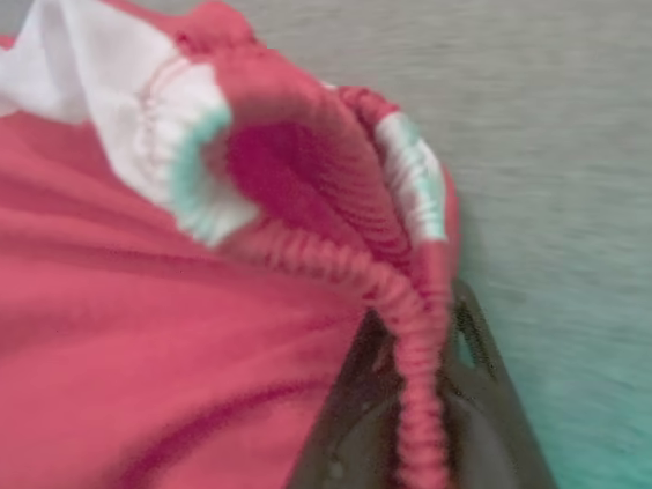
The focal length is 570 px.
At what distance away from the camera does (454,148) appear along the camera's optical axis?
0.391 feet

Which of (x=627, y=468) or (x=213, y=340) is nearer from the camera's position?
(x=627, y=468)

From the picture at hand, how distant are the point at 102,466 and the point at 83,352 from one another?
3.1 centimetres

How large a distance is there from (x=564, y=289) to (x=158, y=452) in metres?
0.084

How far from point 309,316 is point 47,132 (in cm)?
9.9

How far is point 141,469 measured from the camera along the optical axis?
4.62 inches

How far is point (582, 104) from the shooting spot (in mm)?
109

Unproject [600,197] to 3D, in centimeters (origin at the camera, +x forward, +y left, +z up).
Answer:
(10.1, -5.1, 0.9)

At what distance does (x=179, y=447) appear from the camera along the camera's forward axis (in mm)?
116

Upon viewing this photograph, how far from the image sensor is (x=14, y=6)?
9.20 inches

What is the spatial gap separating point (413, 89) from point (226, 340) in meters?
0.069

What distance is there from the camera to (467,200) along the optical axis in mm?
114

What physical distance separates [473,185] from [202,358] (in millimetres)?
66

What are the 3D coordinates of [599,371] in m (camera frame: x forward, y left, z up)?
(0.093, -0.047, -0.022)

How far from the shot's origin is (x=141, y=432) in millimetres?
115

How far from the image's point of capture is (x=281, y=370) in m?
0.110

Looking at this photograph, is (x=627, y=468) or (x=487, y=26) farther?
(x=487, y=26)

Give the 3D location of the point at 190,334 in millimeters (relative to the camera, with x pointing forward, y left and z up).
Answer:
(128, 29, -19)

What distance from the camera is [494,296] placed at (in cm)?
10.6
